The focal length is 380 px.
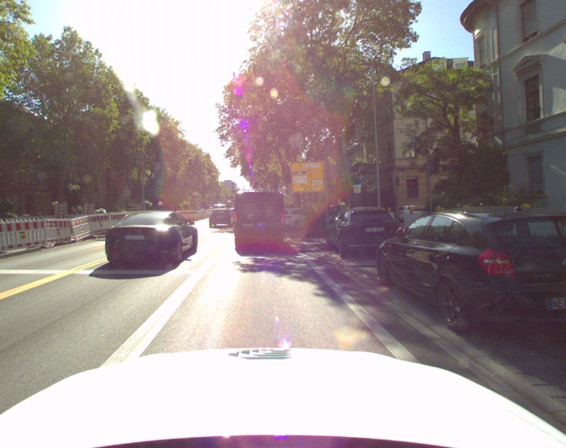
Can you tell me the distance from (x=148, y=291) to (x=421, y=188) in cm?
3430

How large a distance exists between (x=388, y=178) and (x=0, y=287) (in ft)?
120

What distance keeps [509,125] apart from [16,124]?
41485mm

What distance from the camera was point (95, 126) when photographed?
36.3 metres

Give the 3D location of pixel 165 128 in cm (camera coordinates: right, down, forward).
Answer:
(-2113, -1664, 6515)

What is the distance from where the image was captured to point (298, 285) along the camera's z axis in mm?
7405

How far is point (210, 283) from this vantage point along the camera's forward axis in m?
7.60

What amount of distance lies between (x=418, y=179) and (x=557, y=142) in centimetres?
1959

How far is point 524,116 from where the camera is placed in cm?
1965

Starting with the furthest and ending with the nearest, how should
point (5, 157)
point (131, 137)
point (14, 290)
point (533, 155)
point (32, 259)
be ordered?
point (131, 137)
point (5, 157)
point (533, 155)
point (32, 259)
point (14, 290)

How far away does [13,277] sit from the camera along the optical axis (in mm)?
8171

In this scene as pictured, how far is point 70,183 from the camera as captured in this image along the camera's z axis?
188 feet

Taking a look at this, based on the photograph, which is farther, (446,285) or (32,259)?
(32,259)

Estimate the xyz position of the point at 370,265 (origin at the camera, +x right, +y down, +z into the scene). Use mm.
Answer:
(2090, 994, 9628)

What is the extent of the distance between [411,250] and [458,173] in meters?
18.1

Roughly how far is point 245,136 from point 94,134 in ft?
50.7

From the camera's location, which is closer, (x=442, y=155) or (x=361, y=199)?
(x=442, y=155)

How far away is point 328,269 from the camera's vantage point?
931 cm

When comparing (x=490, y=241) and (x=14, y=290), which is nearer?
(x=490, y=241)

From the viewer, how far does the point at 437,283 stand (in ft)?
16.3

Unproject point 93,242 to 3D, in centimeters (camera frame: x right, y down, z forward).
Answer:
(-814, 79, 1570)

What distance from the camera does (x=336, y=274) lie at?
860 centimetres

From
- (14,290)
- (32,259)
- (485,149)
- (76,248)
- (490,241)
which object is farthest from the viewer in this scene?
(485,149)
